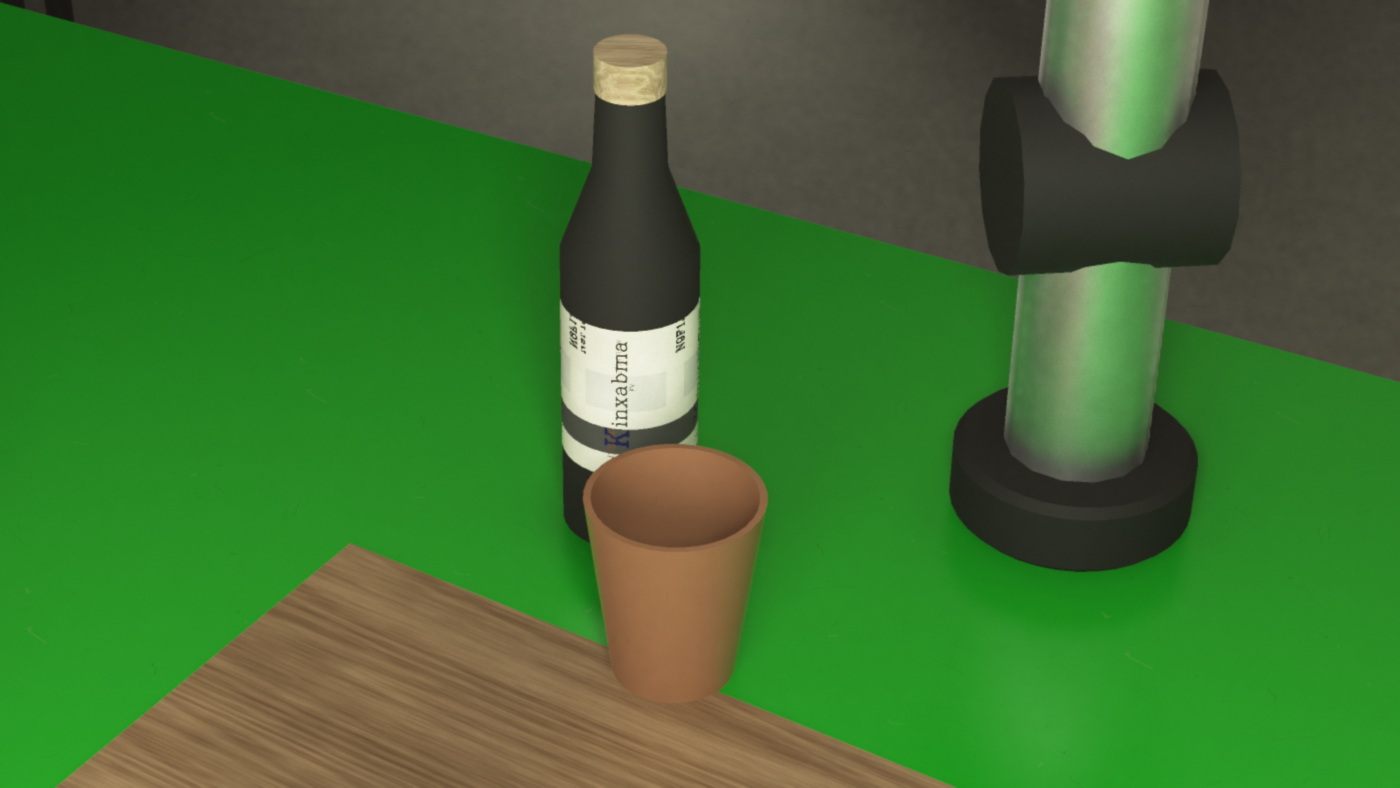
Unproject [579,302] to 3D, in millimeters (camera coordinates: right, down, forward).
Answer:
(-51, -38, 1149)

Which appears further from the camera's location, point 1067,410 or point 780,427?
point 780,427

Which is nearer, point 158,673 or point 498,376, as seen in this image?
point 158,673

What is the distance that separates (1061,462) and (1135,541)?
0.047 m

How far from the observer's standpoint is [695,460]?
112.8 centimetres

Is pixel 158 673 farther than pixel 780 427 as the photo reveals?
No

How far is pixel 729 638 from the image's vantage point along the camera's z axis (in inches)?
43.88

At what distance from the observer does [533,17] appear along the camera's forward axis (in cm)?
332.9

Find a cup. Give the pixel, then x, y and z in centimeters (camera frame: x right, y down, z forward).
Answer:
(673, 590), at (-1.0, 7.8, 108.1)

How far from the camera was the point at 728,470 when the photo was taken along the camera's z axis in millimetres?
1122

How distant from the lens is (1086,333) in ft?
3.799

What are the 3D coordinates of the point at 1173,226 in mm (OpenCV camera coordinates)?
(194, -69, 1120)

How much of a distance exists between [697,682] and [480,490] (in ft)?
0.586

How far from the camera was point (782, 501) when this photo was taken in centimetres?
124.4

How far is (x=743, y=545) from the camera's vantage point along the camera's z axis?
1.082m

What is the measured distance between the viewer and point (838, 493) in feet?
4.101

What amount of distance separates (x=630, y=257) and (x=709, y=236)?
0.312 metres

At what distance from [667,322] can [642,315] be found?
0.013 m
